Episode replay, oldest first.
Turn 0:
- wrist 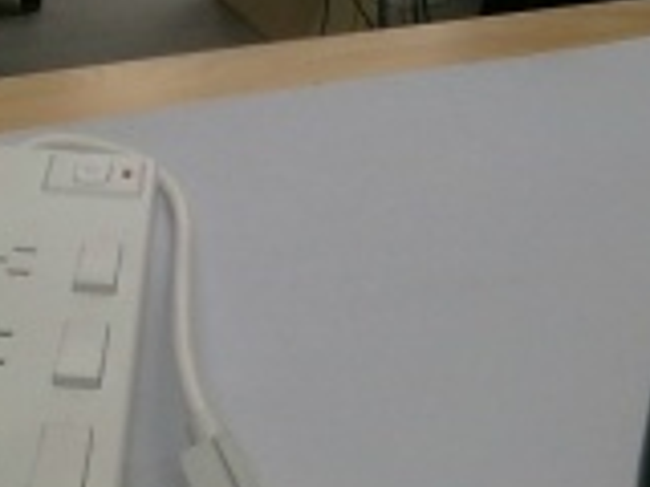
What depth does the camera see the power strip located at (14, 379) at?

Approximately 24.7 centimetres

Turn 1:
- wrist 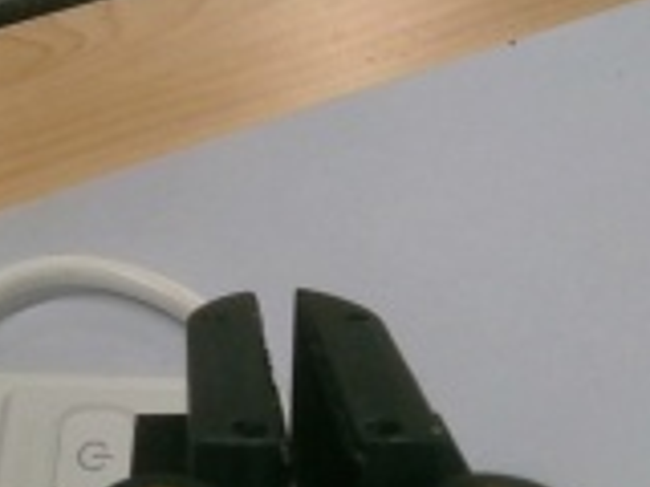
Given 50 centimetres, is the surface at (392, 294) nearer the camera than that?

Yes

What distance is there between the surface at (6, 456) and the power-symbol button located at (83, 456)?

Approximately 1.4 centimetres

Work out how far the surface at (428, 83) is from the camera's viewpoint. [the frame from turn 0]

Approximately 51.7 centimetres

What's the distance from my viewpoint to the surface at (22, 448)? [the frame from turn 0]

Approximately 22.7 centimetres

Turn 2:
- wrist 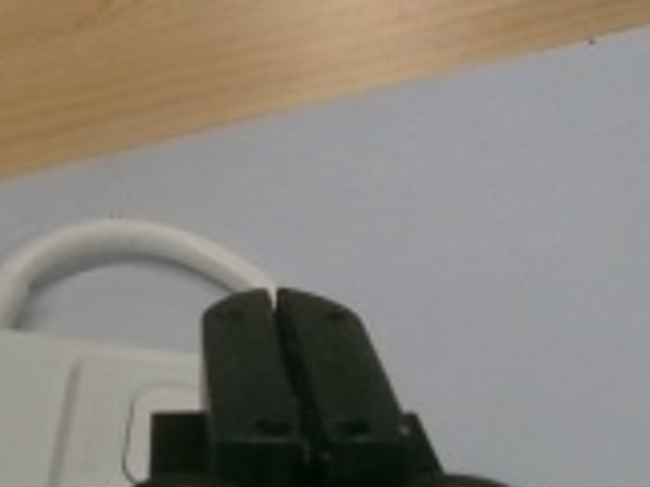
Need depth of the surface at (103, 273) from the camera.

Approximately 19.1 centimetres

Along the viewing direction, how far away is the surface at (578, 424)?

Approximately 19.3 centimetres

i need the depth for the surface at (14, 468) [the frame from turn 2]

Approximately 13.6 centimetres

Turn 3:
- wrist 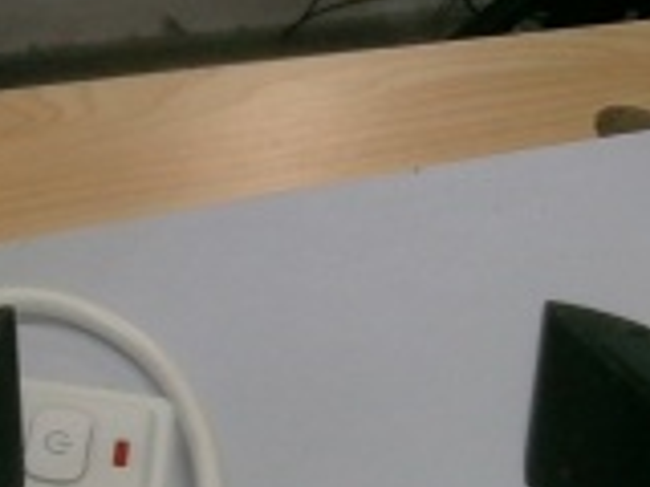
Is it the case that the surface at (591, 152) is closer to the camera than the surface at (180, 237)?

No

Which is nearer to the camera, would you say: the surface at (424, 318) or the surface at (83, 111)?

The surface at (424, 318)

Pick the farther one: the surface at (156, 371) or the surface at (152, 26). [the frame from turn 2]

The surface at (152, 26)

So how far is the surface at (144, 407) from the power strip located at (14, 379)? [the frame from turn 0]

Approximately 5.0 centimetres

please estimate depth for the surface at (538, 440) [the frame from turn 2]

Approximately 18.8 centimetres

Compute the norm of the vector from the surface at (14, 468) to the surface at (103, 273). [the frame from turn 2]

Approximately 6.3 centimetres

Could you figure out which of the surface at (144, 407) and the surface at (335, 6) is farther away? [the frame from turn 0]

The surface at (335, 6)

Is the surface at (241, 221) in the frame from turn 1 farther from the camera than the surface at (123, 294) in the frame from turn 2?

Yes

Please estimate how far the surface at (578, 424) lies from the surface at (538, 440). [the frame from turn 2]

Approximately 1.1 centimetres

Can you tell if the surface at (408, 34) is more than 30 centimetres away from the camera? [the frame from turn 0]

Yes

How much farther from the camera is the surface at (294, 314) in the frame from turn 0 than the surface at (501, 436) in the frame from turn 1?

14.4 centimetres

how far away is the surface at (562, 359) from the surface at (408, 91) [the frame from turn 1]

Approximately 9.1 centimetres

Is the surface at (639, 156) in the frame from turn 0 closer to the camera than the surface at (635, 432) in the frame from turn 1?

No

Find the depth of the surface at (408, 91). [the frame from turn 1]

Approximately 25.8 centimetres

